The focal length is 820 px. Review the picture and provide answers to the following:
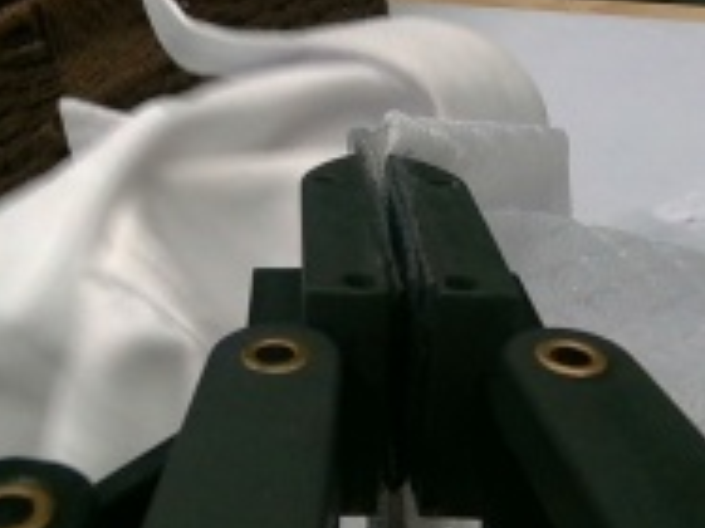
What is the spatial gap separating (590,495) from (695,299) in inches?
8.36

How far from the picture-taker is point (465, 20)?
496mm

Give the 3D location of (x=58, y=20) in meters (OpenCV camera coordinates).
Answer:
(-0.124, -0.103, 0.332)

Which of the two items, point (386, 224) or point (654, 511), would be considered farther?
point (386, 224)

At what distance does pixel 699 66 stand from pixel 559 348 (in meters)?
0.368

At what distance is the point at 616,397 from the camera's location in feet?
0.225

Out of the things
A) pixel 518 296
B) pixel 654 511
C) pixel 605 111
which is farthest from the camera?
pixel 605 111

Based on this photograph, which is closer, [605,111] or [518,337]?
[518,337]

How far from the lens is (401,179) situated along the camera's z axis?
103mm

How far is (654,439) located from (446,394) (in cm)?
2.2

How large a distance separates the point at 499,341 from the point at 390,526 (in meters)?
0.023

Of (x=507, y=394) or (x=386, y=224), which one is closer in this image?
(x=507, y=394)

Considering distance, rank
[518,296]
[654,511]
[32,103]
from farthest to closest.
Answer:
1. [32,103]
2. [518,296]
3. [654,511]

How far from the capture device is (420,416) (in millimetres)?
83

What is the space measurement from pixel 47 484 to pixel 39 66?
31.1 cm

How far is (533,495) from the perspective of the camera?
70 millimetres

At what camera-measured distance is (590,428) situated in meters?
0.064

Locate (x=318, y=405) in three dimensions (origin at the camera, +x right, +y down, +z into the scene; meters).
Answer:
(-0.003, 0.011, 0.067)

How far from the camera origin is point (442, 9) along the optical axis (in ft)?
1.690

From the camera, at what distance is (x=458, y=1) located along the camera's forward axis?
523 millimetres

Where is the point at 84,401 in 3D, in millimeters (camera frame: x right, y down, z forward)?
(-49, 25, 149)

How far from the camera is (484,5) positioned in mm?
511

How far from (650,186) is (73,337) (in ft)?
0.841
